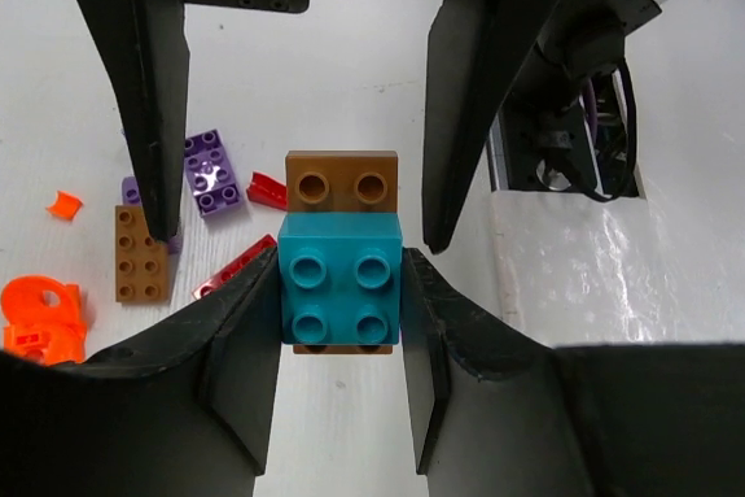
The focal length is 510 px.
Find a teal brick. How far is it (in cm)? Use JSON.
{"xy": [340, 260], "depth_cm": 13.0}
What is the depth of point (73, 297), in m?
0.324
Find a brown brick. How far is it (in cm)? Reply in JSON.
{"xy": [346, 182], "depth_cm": 14.5}
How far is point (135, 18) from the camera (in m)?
0.110
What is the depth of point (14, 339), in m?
0.310
